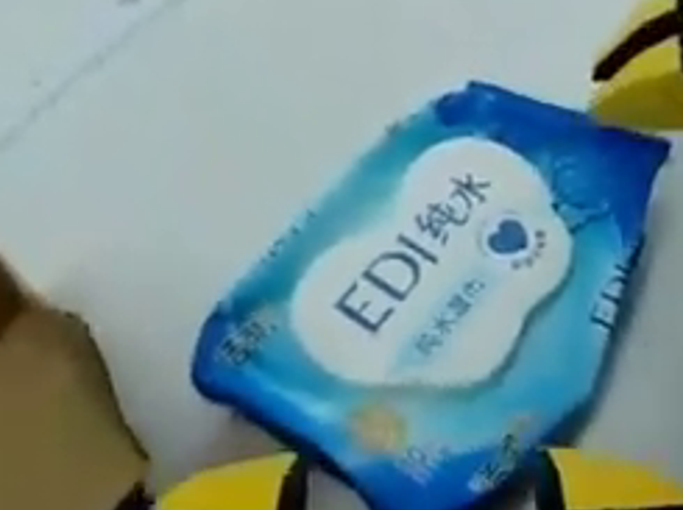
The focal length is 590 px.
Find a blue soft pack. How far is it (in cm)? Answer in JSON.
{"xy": [422, 327], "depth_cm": 18.8}
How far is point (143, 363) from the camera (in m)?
0.218
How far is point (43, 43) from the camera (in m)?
0.347
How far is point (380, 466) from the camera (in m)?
0.154
